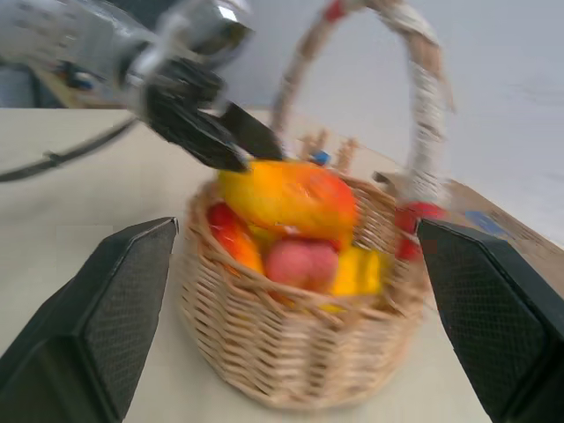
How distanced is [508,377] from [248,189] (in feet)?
0.63

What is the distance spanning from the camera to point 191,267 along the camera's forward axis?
226 millimetres

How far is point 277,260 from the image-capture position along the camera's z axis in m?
0.26

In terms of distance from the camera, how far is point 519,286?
0.06 m

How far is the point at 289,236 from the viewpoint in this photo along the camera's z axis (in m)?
0.26

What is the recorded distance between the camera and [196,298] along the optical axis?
0.751ft

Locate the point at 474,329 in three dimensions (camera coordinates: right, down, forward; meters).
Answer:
(0.041, 0.025, 0.073)

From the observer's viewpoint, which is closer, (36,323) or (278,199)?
(36,323)

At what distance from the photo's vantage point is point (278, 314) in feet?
0.61

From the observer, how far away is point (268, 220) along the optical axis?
0.24m

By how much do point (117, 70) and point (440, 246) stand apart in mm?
237

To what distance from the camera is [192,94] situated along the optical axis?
9.03 inches

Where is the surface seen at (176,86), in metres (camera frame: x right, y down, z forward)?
(-0.065, -0.080, 0.224)

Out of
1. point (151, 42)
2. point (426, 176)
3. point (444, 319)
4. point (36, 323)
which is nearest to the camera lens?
point (36, 323)

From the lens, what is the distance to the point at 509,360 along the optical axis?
63 millimetres

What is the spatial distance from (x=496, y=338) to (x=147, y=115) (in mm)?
223

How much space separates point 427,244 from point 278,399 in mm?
168

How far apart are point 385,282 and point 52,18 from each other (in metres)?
0.27

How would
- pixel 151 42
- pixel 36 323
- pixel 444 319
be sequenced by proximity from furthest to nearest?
pixel 151 42
pixel 444 319
pixel 36 323

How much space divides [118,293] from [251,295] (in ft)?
0.44

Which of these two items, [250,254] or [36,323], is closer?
[36,323]

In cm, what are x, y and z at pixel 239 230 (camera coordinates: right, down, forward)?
(-2.8, 1.4, 25.5)

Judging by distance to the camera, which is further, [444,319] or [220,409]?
[220,409]
